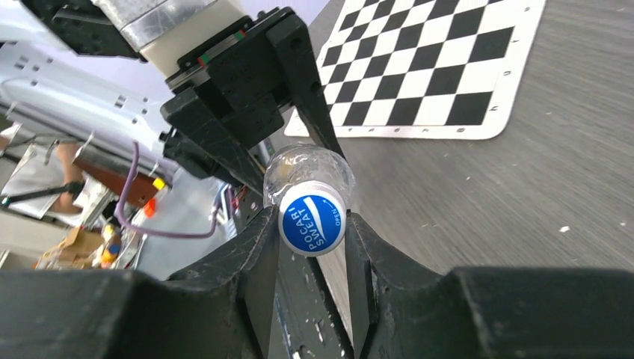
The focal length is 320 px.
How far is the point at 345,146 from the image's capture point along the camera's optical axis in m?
0.410

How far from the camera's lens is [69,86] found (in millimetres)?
388

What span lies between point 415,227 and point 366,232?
19.8 centimetres

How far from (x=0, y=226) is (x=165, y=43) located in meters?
1.782

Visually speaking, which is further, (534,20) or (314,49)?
(314,49)

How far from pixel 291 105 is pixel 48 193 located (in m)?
1.471

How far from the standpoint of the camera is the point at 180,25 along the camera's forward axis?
164mm

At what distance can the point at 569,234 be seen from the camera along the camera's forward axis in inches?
8.42

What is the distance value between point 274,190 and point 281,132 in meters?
0.358

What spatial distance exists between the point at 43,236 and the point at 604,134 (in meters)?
1.915

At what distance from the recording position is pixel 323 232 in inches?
5.64

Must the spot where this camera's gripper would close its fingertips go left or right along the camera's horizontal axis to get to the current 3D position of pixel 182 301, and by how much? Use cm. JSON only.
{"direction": "left", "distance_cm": 1.6}

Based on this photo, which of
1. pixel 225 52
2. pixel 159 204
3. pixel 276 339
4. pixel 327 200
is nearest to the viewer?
pixel 327 200

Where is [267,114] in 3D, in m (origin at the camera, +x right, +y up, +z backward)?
(-0.039, 0.049, -0.242)

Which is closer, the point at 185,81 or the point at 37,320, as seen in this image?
the point at 37,320

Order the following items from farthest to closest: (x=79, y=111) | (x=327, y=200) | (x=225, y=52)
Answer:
(x=79, y=111) > (x=225, y=52) > (x=327, y=200)

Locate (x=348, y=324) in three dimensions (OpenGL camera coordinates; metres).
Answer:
(0.027, -0.135, -0.301)

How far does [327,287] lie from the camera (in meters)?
0.337

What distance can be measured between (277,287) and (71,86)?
349mm

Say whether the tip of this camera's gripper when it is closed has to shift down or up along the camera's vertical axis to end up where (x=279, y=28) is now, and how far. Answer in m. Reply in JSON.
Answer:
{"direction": "up", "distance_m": 0.100}

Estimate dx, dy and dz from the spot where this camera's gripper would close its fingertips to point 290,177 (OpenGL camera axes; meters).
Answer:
(-0.013, 0.018, -0.034)

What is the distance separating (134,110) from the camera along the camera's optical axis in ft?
1.358

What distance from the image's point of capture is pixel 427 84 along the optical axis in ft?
1.175

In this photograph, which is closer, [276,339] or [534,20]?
[534,20]

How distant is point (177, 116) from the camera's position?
0.565 feet

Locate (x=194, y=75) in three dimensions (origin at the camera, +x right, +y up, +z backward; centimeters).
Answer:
(-7.0, 5.9, -18.1)

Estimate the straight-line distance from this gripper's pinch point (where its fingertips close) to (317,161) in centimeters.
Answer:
4.6
